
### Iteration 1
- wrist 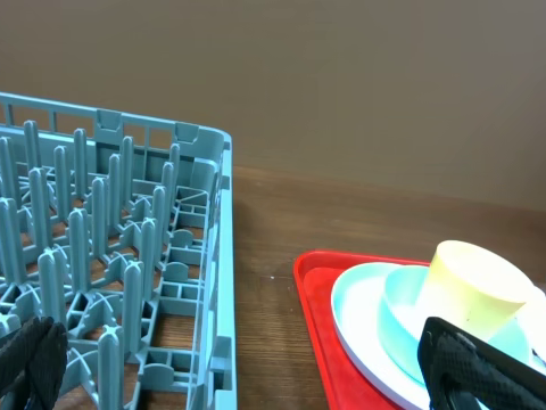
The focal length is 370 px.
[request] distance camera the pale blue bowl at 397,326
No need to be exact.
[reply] 31 cm
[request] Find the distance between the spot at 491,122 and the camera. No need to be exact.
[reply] 64 cm

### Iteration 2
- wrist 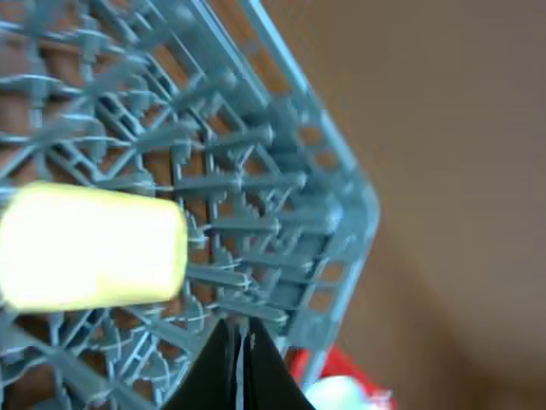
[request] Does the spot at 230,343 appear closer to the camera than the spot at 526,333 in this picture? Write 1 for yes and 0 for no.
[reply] 1

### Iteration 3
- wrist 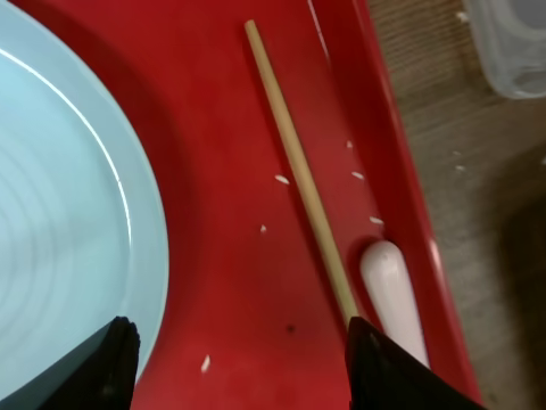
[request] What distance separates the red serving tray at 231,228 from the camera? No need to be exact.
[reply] 16 cm
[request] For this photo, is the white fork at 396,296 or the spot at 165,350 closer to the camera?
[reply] the spot at 165,350
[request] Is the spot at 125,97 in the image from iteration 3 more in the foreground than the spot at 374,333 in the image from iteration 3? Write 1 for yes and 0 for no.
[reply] 0
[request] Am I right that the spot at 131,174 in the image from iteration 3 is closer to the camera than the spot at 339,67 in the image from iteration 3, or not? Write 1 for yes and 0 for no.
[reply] 1

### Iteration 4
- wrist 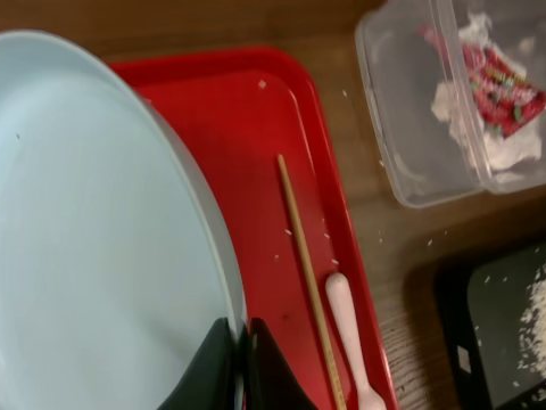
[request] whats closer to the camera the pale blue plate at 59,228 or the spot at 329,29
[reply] the pale blue plate at 59,228
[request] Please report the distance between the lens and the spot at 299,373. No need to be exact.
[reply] 30 cm
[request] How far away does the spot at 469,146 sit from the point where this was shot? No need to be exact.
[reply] 26 cm
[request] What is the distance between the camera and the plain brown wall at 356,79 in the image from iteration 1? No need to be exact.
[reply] 58 cm
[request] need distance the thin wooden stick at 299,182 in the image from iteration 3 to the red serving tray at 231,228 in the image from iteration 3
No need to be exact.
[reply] 4 cm
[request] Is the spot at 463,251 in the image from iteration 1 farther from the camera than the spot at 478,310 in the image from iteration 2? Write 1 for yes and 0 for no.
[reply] 0
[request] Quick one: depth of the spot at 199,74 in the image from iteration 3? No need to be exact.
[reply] 14 cm
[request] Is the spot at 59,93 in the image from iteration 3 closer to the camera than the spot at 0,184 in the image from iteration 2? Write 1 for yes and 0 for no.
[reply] 1
